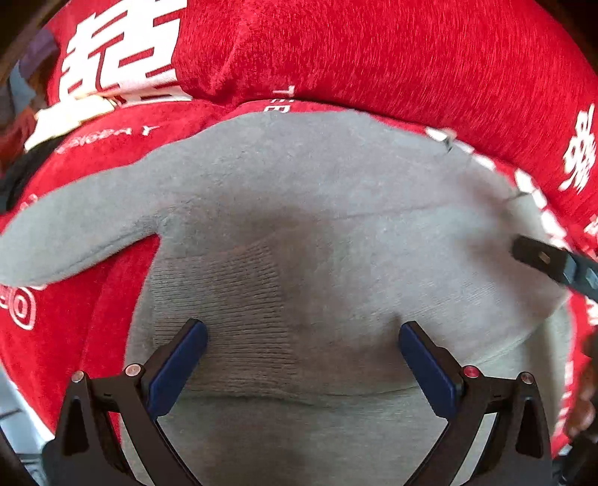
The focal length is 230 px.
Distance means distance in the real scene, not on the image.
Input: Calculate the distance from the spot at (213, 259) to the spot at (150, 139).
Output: 22.8 cm
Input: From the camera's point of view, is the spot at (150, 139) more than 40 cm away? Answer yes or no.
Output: No
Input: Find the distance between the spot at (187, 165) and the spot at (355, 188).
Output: 14.8 cm
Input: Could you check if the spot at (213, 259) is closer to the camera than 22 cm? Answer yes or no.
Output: Yes
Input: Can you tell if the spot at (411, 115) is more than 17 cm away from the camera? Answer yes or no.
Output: Yes
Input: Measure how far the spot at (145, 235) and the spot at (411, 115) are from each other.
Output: 33.8 cm
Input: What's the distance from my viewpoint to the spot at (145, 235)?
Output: 13.7 cm
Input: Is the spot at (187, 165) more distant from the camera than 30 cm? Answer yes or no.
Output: No
